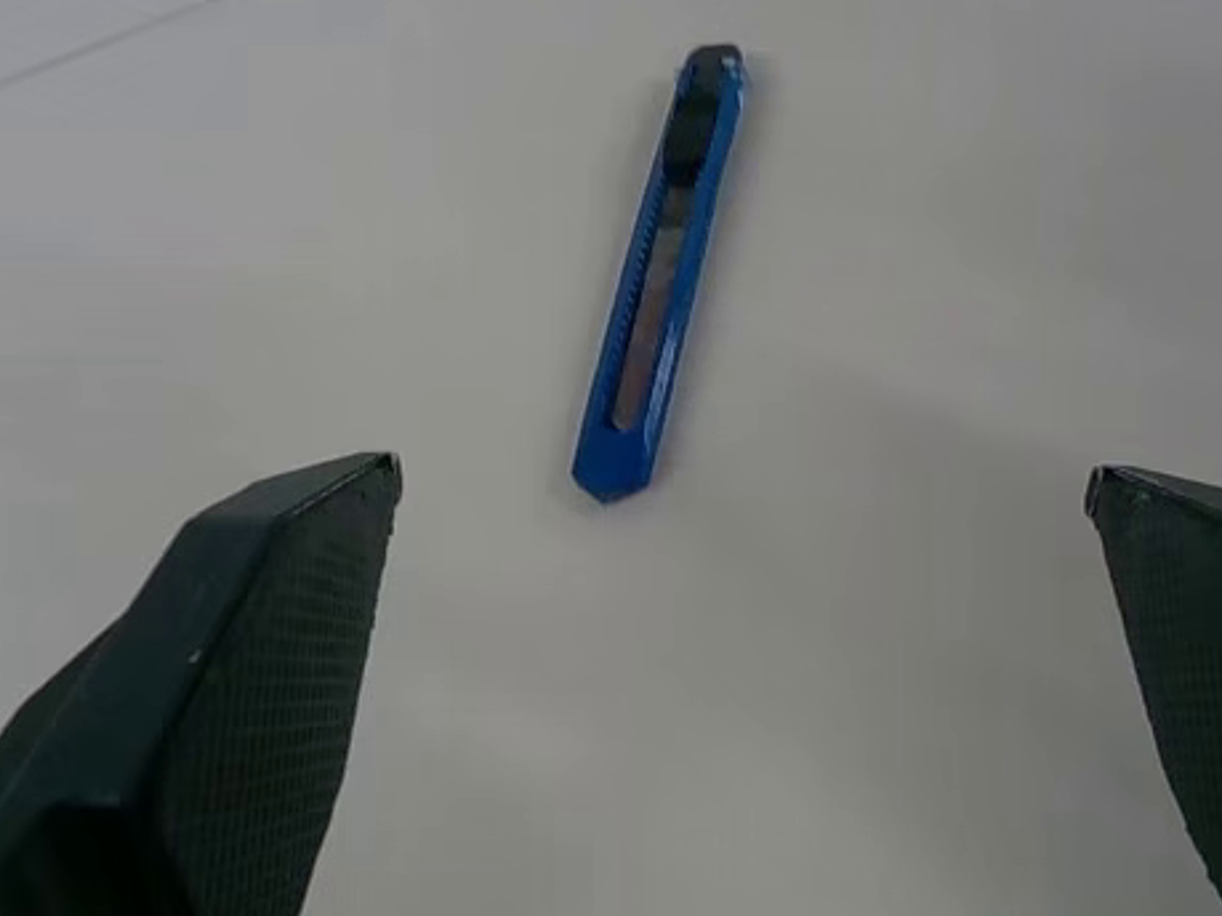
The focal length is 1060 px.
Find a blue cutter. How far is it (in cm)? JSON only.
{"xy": [624, 422], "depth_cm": 18.8}
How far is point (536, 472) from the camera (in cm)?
19.2
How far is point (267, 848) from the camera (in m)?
0.071
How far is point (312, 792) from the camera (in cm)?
7.9
